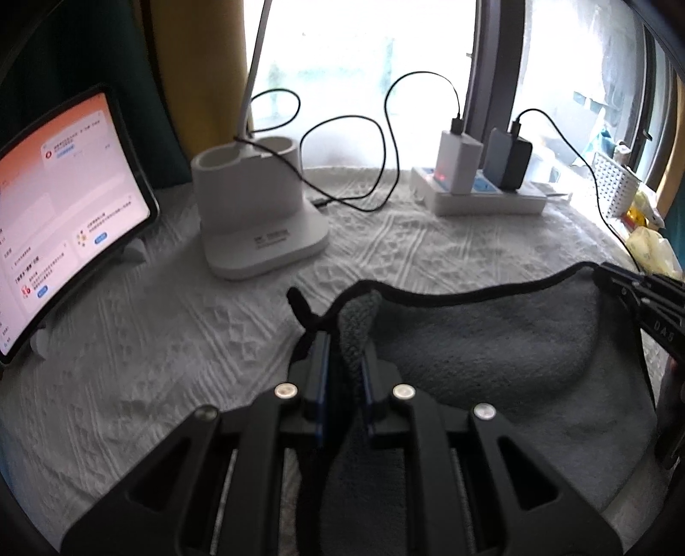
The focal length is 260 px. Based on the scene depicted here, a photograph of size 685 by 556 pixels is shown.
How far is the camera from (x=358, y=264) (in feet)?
0.642

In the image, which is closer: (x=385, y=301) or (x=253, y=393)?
(x=253, y=393)

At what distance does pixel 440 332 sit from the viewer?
14.2 cm

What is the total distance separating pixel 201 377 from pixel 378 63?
446mm

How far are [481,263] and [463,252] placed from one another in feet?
0.062

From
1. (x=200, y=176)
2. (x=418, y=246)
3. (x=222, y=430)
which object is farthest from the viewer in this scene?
(x=418, y=246)

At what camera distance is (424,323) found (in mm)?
146

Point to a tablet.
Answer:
(64,214)

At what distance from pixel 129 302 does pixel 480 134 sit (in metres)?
0.547

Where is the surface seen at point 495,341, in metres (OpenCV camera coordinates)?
(0.094, 0.039, 0.137)

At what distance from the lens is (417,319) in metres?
0.148

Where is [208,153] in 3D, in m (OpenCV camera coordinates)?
(-0.108, -0.101, 0.177)

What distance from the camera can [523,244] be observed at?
22.6cm

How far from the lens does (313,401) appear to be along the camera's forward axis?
0.236ft

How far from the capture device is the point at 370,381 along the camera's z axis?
0.081 meters

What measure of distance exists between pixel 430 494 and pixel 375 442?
26 millimetres

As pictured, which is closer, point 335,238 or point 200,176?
point 200,176

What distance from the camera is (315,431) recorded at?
6.4 centimetres
